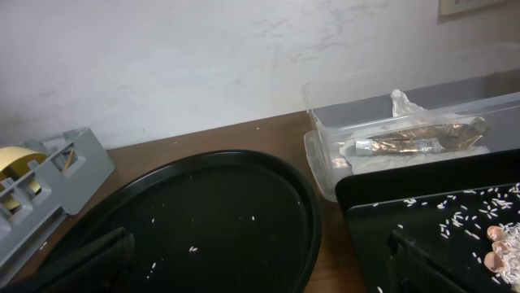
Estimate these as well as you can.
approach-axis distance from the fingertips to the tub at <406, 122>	0.19 metres
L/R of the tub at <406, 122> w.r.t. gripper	Right
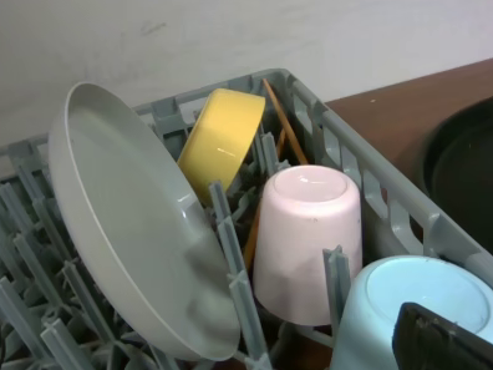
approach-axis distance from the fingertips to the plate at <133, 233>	0.16 metres
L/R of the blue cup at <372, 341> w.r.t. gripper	Right
